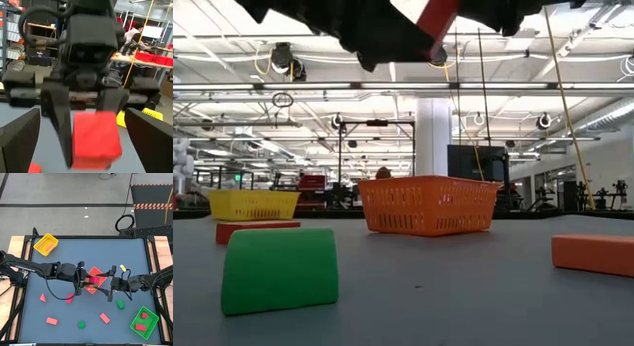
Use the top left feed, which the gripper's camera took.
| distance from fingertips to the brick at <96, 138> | 1.9 cm. |
